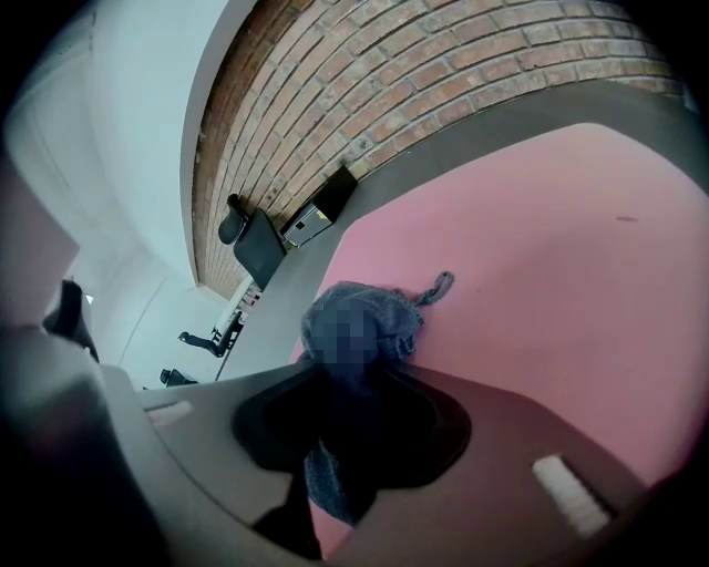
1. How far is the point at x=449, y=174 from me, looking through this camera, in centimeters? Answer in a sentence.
It's 19.3 cm away.
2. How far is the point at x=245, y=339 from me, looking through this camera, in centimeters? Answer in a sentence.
It's 37.8 cm away.
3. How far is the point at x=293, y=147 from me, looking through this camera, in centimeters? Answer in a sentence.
It's 49.7 cm away.
